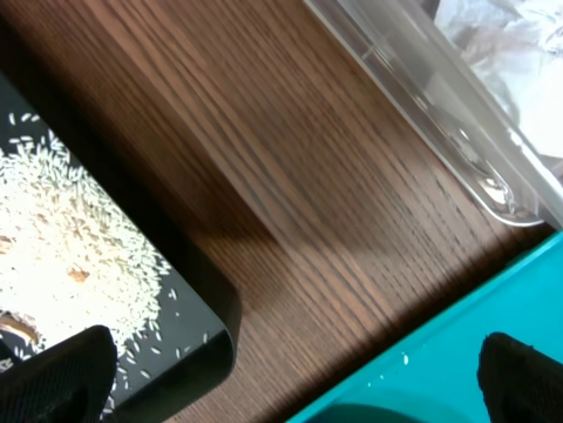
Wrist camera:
Camera-to-spot at (368,237) range? Report lengths in inches. Answer in a sentence. The range from the camera to the spot at (368,237) is 8.1 inches.
Camera-to-spot at (7,381) range? Report lengths in inches. Answer in a sentence. The range from the camera to the spot at (7,381) is 2.6 inches.
Camera-to-spot at (361,229) range? Report lengths in inches. Answer in a sentence. The range from the camera to the spot at (361,229) is 8.1 inches.
Camera-to-spot at (19,173) range? Report lengths in inches. Answer in a sentence. The range from the camera to the spot at (19,173) is 8.8 inches.
